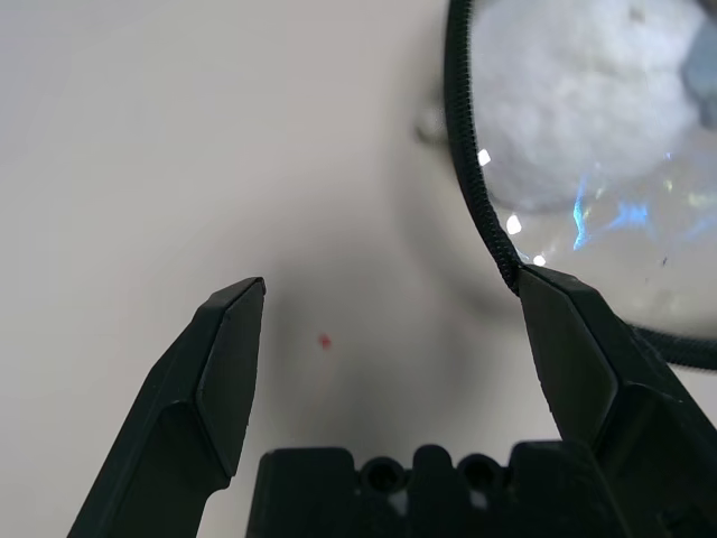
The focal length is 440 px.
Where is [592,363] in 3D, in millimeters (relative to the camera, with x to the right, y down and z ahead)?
(43, 17, 82)

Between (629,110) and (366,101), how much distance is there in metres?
0.113

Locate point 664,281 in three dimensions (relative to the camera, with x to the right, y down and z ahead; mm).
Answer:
(118, 4, 170)

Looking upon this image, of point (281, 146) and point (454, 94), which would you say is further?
point (281, 146)

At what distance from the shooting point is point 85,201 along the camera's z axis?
0.207 metres

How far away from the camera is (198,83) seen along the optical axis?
22.0 centimetres

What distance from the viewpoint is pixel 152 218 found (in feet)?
0.661

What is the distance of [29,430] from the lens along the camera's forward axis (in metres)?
0.179

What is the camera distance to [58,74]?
22.9 cm

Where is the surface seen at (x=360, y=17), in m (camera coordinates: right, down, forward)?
(0.001, -0.129, 0.224)

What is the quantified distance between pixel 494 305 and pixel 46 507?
0.627ft

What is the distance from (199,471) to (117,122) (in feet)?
0.646

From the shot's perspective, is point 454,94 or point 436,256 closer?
point 454,94

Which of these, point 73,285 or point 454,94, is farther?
point 73,285

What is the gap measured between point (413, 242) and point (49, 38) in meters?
0.225

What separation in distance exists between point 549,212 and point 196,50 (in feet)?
0.622

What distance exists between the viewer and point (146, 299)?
19.1cm

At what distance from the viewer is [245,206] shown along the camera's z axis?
199 millimetres

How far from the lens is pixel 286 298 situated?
0.186 m

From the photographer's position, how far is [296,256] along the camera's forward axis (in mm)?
191

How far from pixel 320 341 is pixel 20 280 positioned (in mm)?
140
